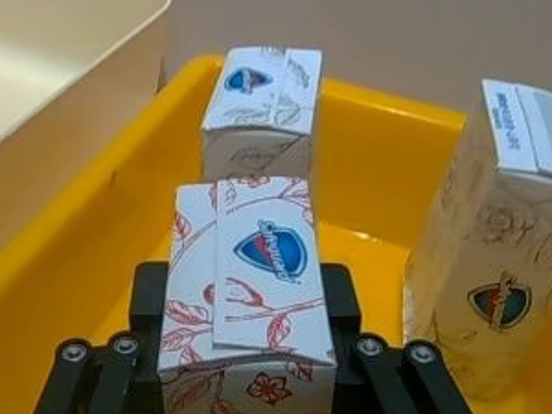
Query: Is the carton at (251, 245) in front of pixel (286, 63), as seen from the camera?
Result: Yes.
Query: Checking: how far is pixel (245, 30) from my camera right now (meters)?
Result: 0.397
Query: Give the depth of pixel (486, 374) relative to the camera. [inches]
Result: 10.6
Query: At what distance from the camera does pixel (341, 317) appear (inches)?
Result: 6.3
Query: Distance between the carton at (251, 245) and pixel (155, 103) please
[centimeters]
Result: 14.1
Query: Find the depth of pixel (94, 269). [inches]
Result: 10.0
